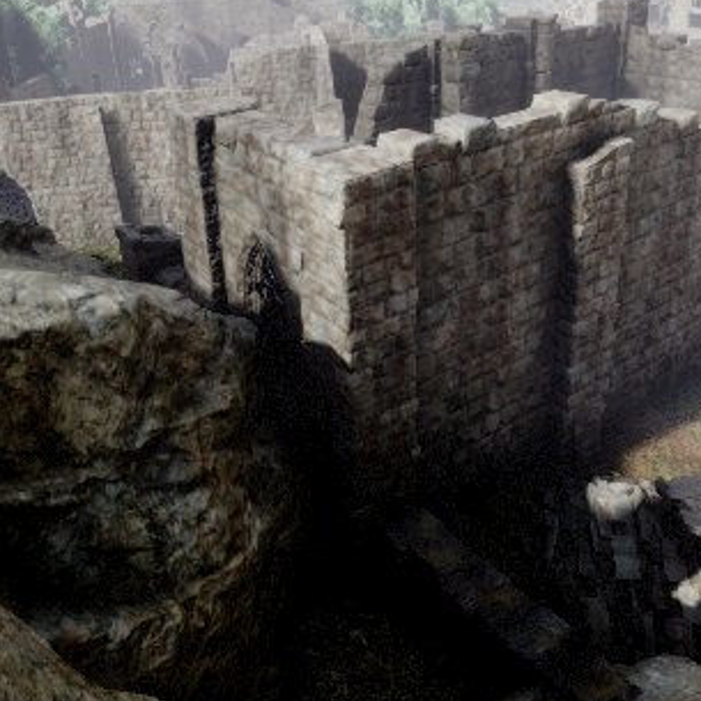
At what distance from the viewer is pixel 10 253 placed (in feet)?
36.0

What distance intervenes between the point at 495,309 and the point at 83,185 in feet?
77.2

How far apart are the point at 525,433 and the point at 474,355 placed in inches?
110

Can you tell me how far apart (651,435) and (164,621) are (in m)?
12.5

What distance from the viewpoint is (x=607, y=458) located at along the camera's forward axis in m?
16.1

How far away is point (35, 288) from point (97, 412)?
5.18ft

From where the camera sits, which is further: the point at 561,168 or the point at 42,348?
the point at 561,168

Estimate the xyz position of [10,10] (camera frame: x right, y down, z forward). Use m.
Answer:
(-24.24, -24.27, 48.72)

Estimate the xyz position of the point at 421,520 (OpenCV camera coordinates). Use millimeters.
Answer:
(1149, 2676, 12630)

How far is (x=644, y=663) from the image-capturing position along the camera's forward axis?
420 inches

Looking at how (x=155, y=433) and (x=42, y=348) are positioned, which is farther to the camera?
(x=155, y=433)

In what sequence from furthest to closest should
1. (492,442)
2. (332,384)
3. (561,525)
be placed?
(492,442) > (561,525) > (332,384)

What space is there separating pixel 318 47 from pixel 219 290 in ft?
86.0

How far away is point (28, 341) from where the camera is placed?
7.45 m

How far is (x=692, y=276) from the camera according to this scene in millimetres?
16875

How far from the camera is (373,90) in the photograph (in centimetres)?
2130

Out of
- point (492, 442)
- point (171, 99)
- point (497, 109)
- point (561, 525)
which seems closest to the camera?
point (561, 525)

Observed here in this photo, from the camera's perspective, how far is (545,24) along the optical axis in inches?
915

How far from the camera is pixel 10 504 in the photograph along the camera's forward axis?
723 cm

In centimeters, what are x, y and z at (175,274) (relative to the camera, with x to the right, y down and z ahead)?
(-426, -193, 1767)

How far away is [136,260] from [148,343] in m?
10.4

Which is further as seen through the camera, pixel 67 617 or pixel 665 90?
pixel 665 90

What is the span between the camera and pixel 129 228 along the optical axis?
1919 centimetres
